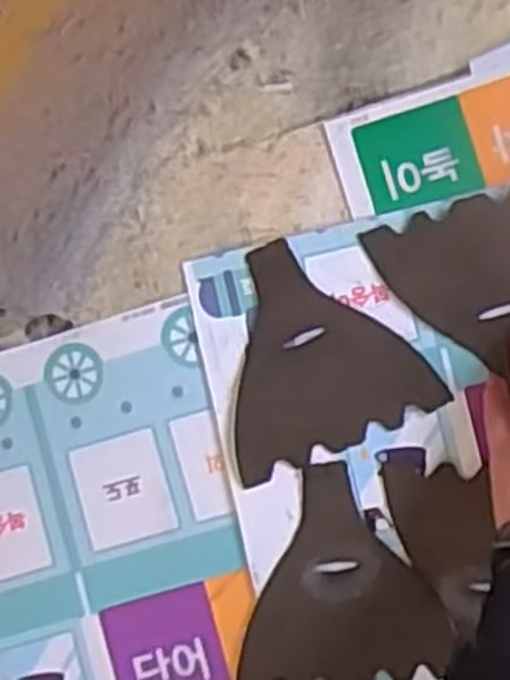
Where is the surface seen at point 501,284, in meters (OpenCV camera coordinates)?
(0.150, -0.034, 0.572)

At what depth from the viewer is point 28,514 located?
2.071 ft

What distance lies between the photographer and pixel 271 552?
1.961 feet

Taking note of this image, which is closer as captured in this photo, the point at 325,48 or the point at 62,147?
the point at 62,147

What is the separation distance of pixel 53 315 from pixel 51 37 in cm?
22.6

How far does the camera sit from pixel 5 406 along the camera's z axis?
63.3cm

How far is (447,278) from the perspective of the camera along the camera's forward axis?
57.9 centimetres

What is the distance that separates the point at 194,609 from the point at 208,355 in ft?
0.520

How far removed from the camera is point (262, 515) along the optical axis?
0.597 m

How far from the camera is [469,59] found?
1.909ft

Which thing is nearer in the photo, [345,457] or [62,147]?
[62,147]

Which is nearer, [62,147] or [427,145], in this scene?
[62,147]

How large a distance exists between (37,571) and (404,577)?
233 millimetres

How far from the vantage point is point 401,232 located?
0.581 m

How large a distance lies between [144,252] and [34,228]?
0.088m

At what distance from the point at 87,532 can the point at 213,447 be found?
9.9 cm

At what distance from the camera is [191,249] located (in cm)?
60.5

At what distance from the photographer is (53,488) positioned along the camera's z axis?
629 mm

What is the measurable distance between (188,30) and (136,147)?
0.078m

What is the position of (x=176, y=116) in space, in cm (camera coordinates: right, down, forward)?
(-4.9, -13.9, 58.9)

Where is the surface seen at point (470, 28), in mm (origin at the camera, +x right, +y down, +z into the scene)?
(136, -197, 584)
